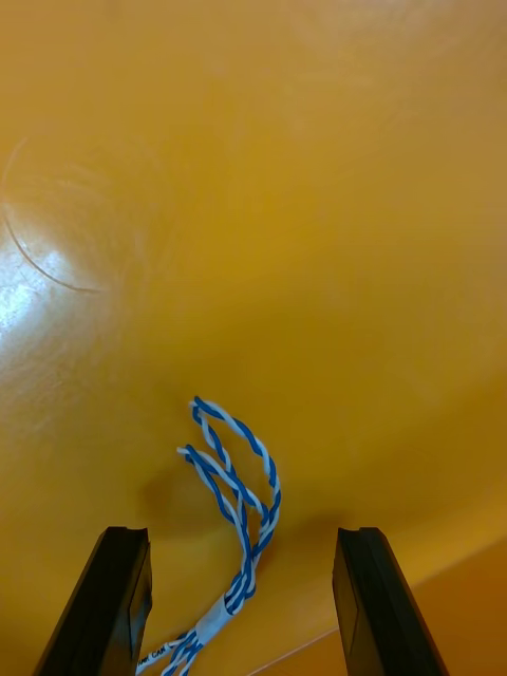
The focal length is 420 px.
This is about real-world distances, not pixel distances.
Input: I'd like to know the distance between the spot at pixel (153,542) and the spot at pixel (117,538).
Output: 2.4 cm
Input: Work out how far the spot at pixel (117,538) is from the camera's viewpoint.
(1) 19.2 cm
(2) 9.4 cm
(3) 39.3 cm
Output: 2
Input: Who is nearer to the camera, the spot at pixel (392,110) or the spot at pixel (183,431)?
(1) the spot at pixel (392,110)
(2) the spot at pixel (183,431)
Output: 1
